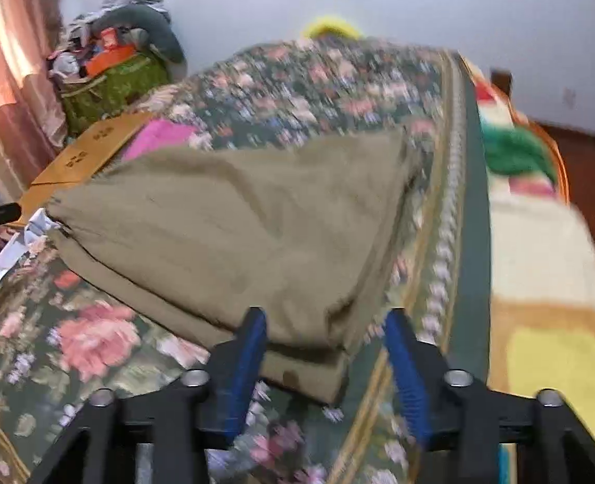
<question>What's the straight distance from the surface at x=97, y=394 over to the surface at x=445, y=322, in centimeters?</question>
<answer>It comes to 19.2 centimeters.</answer>
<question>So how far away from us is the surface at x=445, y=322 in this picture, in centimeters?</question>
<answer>About 18.7 centimeters from the camera.</answer>
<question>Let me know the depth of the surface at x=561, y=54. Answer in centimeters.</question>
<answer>96.8 centimeters, roughly.</answer>
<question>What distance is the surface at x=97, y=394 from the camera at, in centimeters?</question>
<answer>Estimated at 6.7 centimeters.</answer>
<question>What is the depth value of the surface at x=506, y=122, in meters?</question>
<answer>I'd estimate 0.389 meters.</answer>
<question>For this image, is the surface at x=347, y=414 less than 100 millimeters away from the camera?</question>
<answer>No.</answer>
